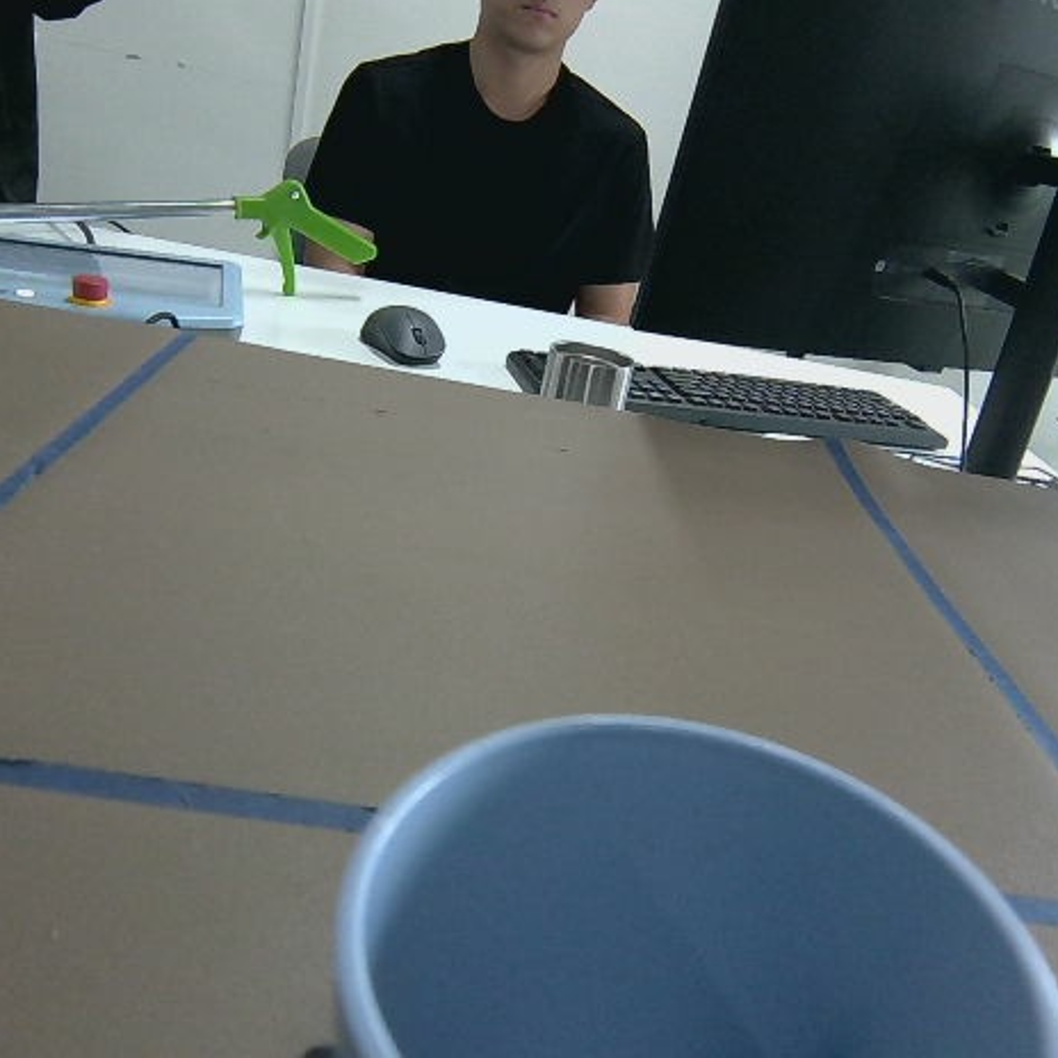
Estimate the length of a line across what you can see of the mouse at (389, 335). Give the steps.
Actual size ≈ 8.1 cm
Opposite edges: (361, 335), (441, 335)
Size in pixels = 441 − 361 = 80 px
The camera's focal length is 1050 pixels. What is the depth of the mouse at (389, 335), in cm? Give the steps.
Depth = focal length × actual size ÷ size in pixels = 1050 × 8.1 ÷ 80 = 106.3 cm
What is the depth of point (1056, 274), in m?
0.719
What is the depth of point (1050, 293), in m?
0.724
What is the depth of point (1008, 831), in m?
0.332
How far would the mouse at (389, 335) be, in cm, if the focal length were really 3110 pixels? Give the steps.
Depth = focal length × actual size ÷ size in pixels = 3110 × 8.1 ÷ 80 = 314.9 cm
